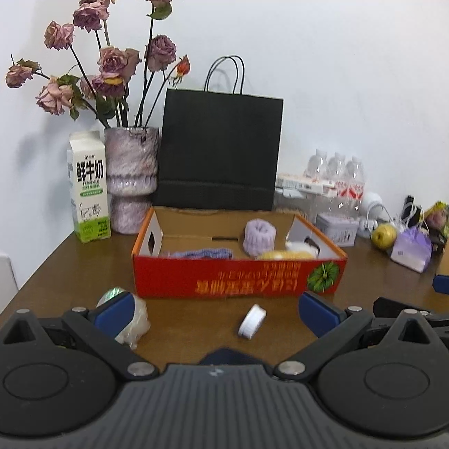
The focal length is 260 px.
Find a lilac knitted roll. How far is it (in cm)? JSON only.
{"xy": [260, 237], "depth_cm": 48.5}
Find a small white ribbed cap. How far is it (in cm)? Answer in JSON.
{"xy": [252, 321], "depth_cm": 28.5}
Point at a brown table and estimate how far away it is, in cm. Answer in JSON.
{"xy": [56, 276], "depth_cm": 37.8}
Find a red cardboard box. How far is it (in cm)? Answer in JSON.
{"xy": [239, 278], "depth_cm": 35.9}
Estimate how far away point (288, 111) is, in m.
0.607
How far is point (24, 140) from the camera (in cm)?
55.6
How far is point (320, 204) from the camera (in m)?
0.648
